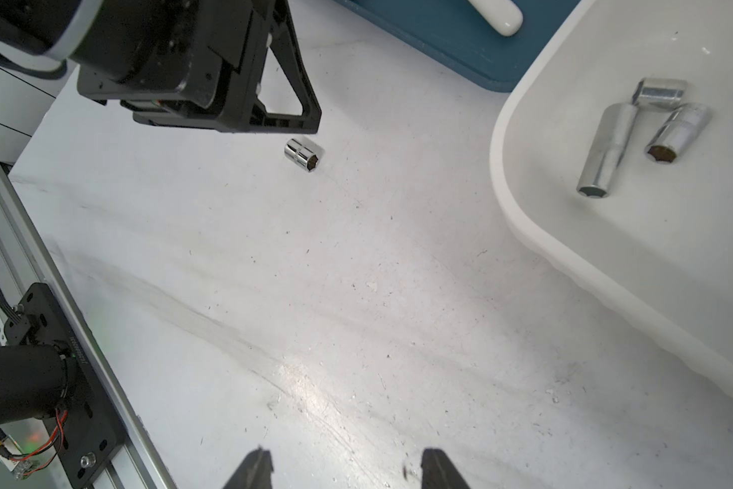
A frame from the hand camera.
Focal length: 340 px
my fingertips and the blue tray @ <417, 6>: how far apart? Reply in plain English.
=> Roughly 11.8 in.
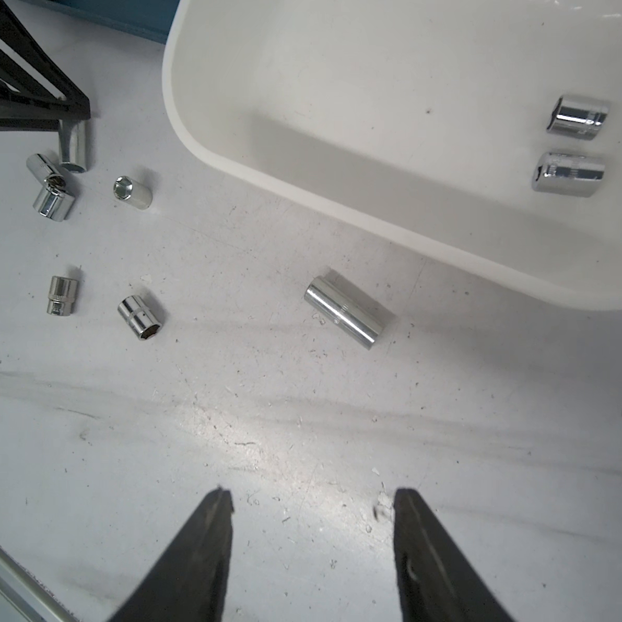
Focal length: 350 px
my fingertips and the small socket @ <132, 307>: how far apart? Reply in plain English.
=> Roughly 7.6 in.
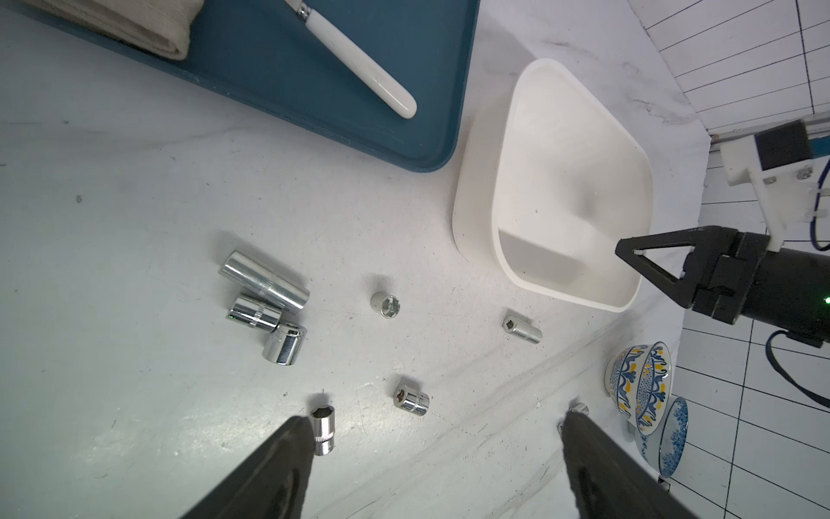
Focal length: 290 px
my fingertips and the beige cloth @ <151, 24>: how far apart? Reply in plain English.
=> Roughly 7.5 in.
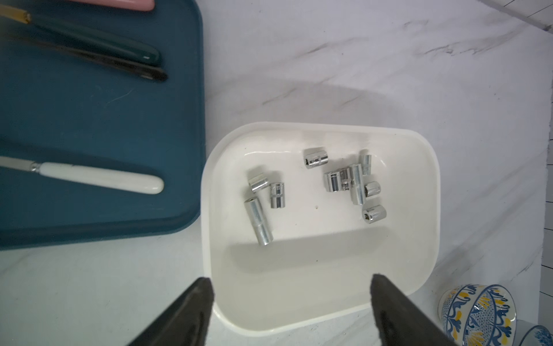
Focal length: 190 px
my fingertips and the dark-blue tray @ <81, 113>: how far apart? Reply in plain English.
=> Roughly 8.3 in.
